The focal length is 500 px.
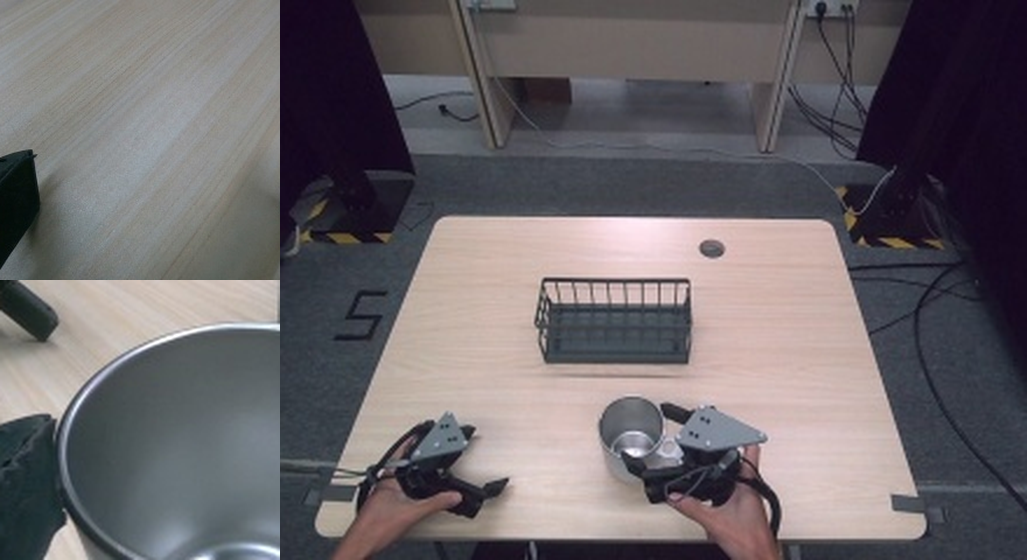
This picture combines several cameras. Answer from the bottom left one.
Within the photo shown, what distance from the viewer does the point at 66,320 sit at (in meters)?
0.37

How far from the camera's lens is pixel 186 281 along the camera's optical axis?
0.39 meters

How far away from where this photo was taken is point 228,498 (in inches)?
6.82

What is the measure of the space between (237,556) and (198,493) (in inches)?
1.10

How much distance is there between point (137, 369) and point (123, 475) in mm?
32

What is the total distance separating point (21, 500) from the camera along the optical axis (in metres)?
0.08

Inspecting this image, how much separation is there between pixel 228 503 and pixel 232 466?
0.049 ft

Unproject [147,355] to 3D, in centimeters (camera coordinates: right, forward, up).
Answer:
(0.2, 14.1, 1.8)

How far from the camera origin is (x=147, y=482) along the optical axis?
160 millimetres

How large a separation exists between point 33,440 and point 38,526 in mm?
15

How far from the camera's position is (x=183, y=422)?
0.16 meters

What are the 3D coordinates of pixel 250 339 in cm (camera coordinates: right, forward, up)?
(3.3, 14.4, 2.4)

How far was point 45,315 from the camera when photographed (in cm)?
33.0

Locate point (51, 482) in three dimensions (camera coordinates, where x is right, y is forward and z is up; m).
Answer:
(-0.016, 0.096, -0.011)

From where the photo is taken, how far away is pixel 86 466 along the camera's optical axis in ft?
0.42

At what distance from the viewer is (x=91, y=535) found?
0.09m

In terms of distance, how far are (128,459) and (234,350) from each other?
0.04 metres

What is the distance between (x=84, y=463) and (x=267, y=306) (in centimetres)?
25.9
